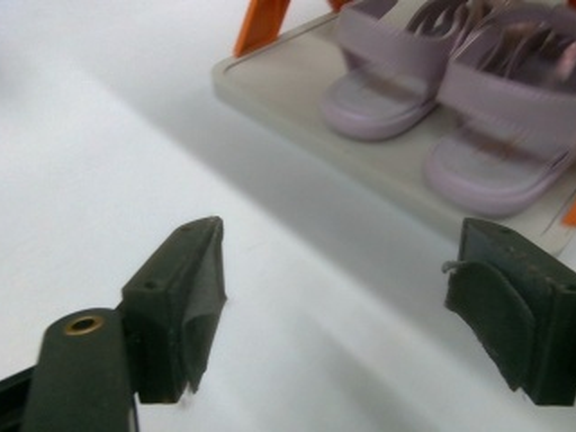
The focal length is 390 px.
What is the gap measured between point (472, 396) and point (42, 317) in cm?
17.3

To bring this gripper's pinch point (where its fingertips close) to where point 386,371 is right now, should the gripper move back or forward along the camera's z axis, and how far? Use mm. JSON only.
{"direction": "forward", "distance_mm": 33}

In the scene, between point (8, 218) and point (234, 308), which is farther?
point (8, 218)

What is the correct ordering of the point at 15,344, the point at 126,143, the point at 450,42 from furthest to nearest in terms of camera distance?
1. the point at 126,143
2. the point at 450,42
3. the point at 15,344

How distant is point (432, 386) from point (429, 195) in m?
0.088

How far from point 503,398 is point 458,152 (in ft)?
0.361

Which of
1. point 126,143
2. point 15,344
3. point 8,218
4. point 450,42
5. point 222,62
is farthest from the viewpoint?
point 222,62

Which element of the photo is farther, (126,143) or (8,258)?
(126,143)

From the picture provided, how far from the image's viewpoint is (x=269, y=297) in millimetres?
168

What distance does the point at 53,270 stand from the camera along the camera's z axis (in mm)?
184

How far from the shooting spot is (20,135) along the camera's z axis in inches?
10.05

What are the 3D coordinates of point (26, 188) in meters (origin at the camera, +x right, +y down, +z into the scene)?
(-0.145, -0.016, 0.222)

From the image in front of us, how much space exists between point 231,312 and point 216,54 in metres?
0.229

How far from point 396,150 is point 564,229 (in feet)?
0.291

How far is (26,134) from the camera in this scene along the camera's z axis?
257 mm

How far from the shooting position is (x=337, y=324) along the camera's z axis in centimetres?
15.8

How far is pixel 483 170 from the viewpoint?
0.178 m

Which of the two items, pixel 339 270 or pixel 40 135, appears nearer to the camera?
pixel 339 270

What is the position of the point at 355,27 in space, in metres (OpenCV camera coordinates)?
(0.033, -0.091, 0.188)

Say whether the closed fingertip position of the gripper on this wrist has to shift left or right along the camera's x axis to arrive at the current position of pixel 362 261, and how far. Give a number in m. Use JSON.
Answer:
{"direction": "right", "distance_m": 0.021}

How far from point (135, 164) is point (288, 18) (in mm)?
205

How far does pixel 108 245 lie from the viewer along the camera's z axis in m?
0.192

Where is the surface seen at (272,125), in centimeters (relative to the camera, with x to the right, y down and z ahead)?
(-0.9, -5.6, 24.2)

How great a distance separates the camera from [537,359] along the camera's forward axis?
0.071 meters

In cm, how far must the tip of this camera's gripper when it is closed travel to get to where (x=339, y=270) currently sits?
6.6

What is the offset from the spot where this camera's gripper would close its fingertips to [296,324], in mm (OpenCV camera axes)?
(-10, 38, 47)

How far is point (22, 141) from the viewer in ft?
0.824
